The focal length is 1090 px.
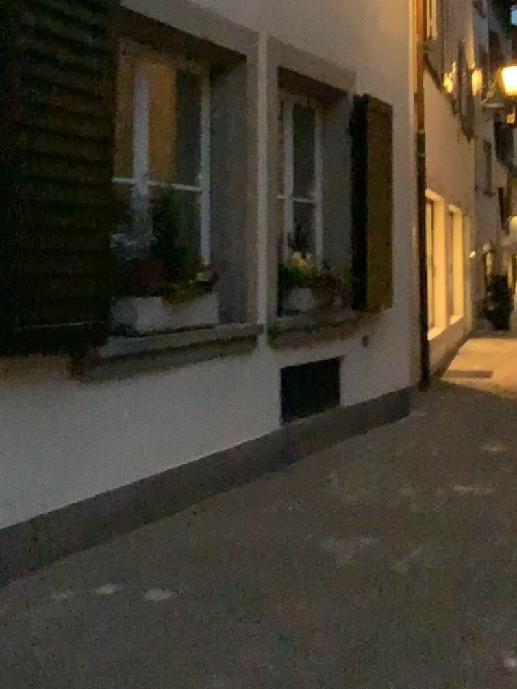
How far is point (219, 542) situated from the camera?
4.79m

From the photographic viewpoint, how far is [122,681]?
335 cm

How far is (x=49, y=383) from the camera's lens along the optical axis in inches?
179

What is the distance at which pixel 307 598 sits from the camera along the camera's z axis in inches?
163

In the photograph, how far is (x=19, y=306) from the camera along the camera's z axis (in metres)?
4.18

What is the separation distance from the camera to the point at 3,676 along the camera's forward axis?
3.34m
